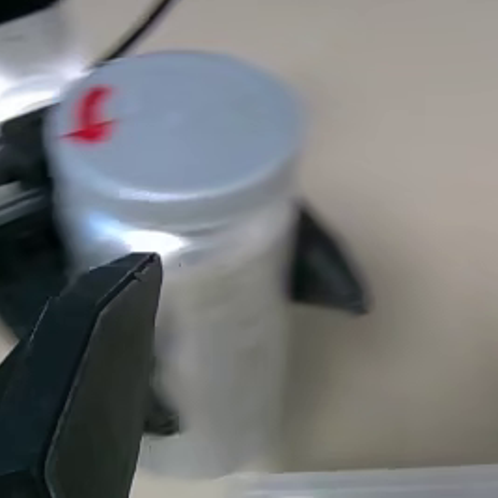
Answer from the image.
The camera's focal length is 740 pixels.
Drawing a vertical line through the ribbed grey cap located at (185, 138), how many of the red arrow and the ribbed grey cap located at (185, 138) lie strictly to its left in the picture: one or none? One
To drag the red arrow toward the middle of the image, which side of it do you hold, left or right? Right
